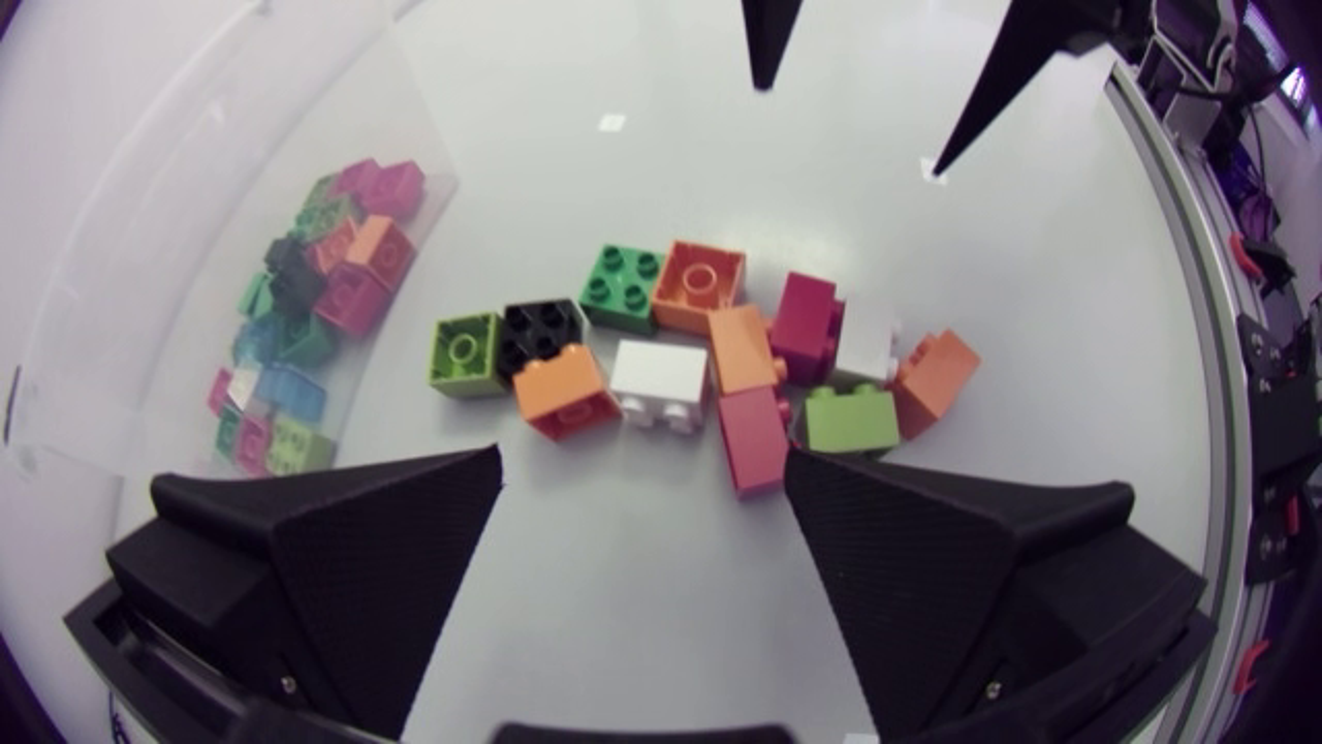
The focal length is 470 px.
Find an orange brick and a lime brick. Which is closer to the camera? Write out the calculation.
Orange brick: at (567, 404), depth: about 16.3 cm
Lime brick: at (852, 422), depth: about 14.1 cm
Comparison: 14.1 < 16.3
Answer: lime brick
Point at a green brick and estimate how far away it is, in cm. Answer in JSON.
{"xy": [612, 300], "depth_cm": 19.2}
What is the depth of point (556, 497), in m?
0.180
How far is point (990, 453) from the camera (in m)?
0.151
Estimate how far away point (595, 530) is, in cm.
17.1
